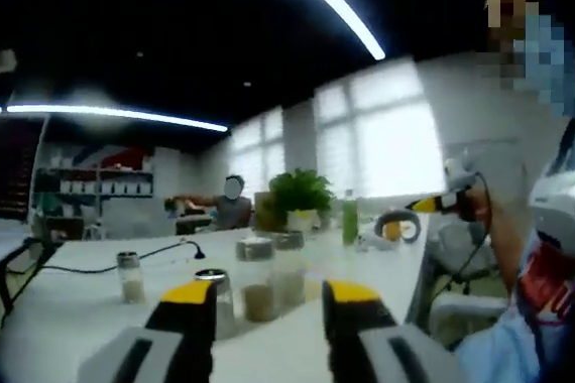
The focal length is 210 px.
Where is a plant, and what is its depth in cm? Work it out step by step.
Position in the image: (300, 189)
Opposite edges: (273, 196), (326, 187)
Apparent size = sqrt((326 - 273)^2 + (196 - 187)^2) = 54 px
True size: about 31.0 cm
Distance from the camera = focal length * true size / apparent size = 210 * 31.0 / 54 = 120.6 cm
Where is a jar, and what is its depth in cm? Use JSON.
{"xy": [255, 252], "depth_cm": 27.2}
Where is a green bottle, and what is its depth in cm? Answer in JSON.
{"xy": [349, 233], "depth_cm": 76.6}
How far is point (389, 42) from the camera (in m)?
1.957
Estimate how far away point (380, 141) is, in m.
2.329
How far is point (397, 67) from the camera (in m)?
2.046
